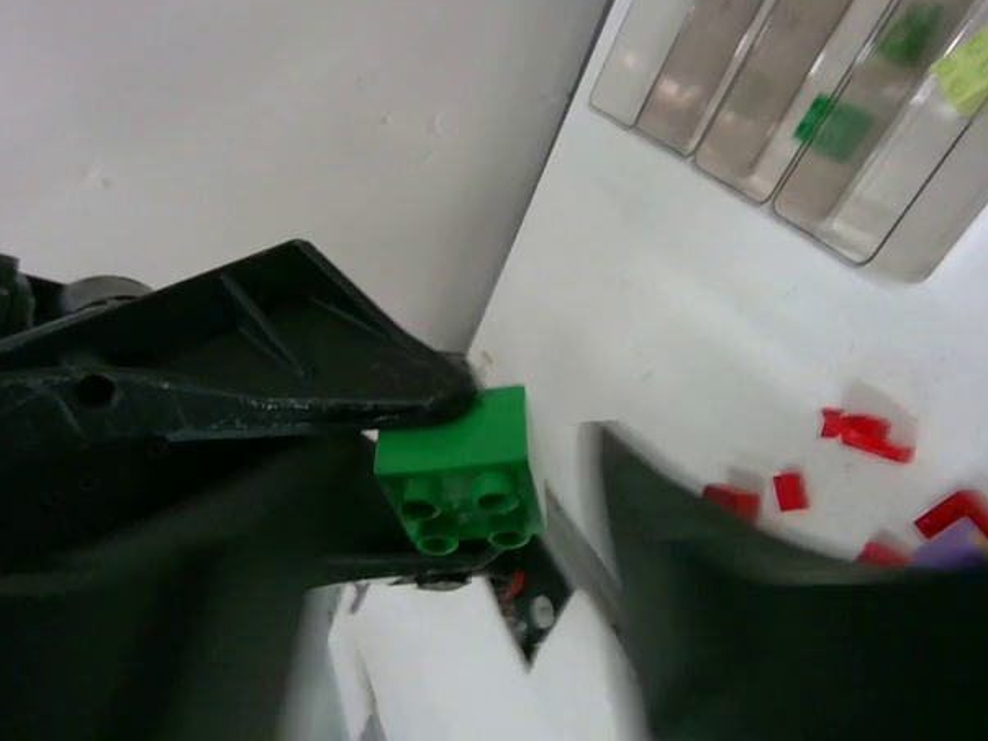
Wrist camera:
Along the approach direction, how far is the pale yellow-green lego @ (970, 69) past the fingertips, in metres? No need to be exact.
Roughly 0.25 m
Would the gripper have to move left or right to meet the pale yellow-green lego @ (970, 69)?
Right
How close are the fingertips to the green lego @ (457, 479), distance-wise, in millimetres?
Roughly 18 mm
